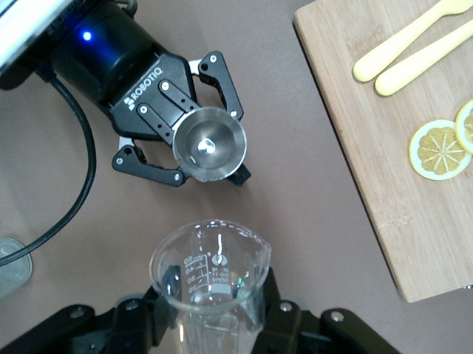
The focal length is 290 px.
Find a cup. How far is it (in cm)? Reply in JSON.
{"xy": [209, 268], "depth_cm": 18.0}
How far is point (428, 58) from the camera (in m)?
0.264
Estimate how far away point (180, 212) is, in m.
0.339
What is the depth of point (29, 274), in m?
0.368
